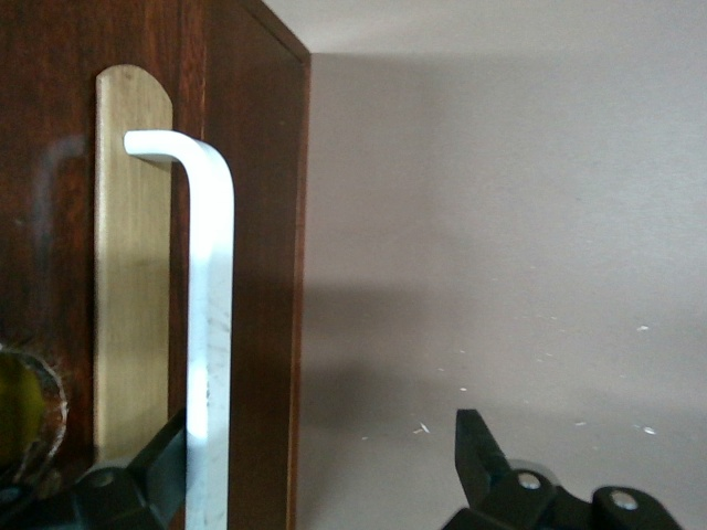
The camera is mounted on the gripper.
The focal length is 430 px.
Q: Quick one: lateral offset from the jaws to the drawer @ x=133, y=277 (cm)?
A: Left by 6.3 cm
Q: Vertically, in the gripper's view, how far is the drawer @ x=133, y=277 from the jaws' center line (cm)?
A: Up by 6.2 cm
